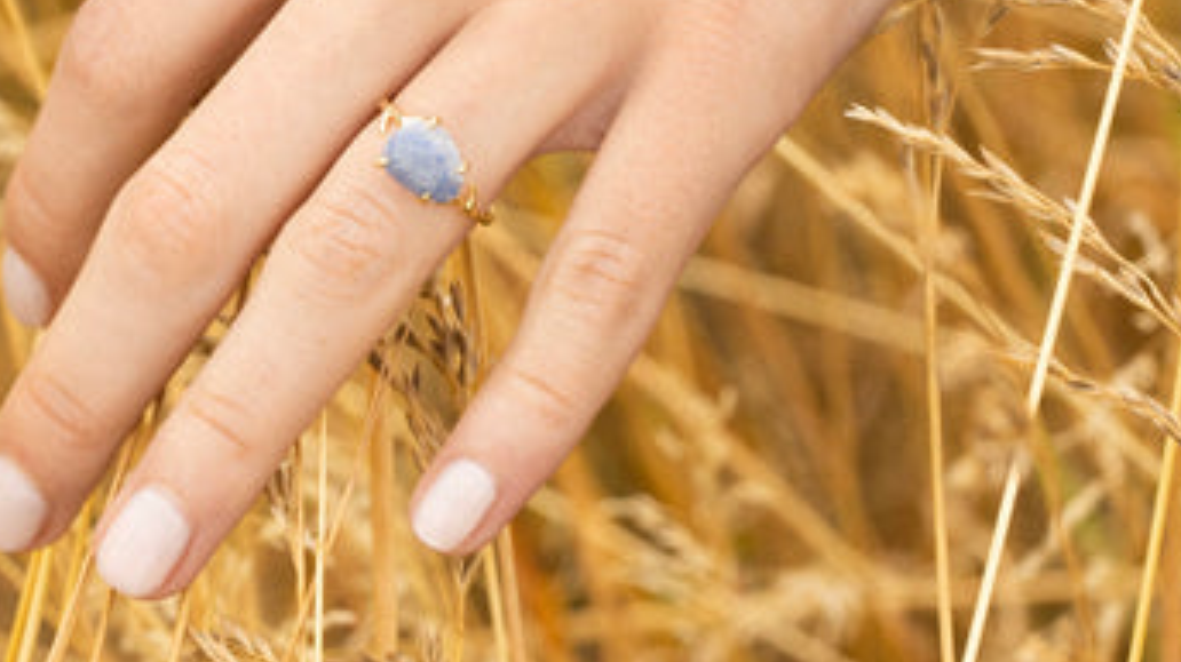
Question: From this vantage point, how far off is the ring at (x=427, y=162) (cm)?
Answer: 34.7cm

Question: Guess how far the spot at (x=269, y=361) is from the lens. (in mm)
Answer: 350mm

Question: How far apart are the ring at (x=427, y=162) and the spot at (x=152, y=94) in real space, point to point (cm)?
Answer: 4.2cm

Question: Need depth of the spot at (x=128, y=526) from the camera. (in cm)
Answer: 35.0cm

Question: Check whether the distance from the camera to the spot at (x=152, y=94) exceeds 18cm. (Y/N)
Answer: Y

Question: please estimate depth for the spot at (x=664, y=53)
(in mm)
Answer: 352mm

